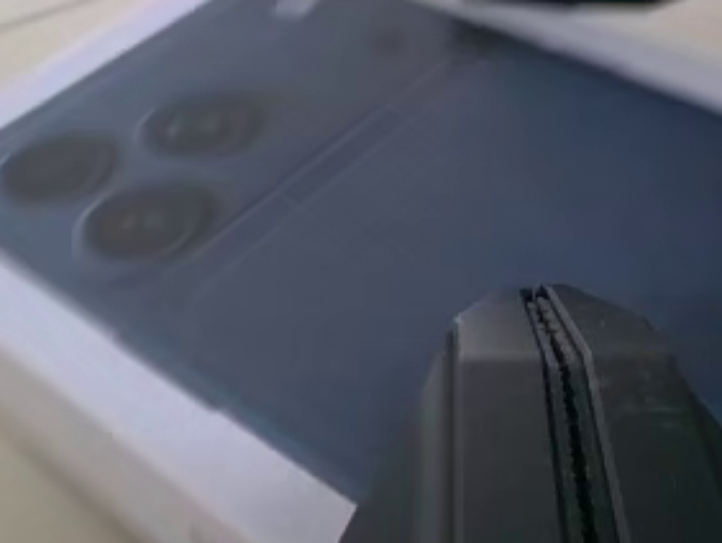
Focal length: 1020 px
Say whether the spot at pixel (234,154) is located less than 24 cm from the camera that shot this. (Y/N)

Y

Quick one: depth of the spot at pixel (193,526) (cm)? Digits only.

10.7

Depth to the spot at pixel (21,90), please. (Unit: cm) Digits only.

15.4

Tell me how far it is between the spot at pixel (193,526) and the spot at pixel (664,129). (Unit: cm) Digits only.

8.1

